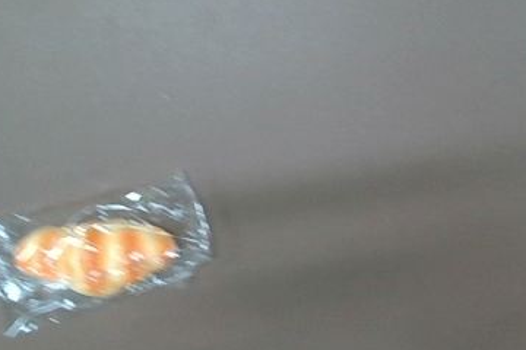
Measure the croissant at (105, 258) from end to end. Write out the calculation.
Real span: about 13.0 cm
Opposite edges: (19, 268), (176, 250)
Span in pixels = sqrt((176 - 19)^2 + (268 - 250)^2) = 158 px
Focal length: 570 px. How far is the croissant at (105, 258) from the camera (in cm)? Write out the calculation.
Distance = focal length * real span / span in pixels = 570 * 13.0 / 158 = 46.9 cm
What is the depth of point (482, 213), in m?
0.49
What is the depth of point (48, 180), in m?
0.47
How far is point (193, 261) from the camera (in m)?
0.49
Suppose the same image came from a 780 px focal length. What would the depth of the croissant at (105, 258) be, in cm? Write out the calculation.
Distance = focal length * real span / span in pixels = 780 * 13.0 / 158 = 64.2 cm
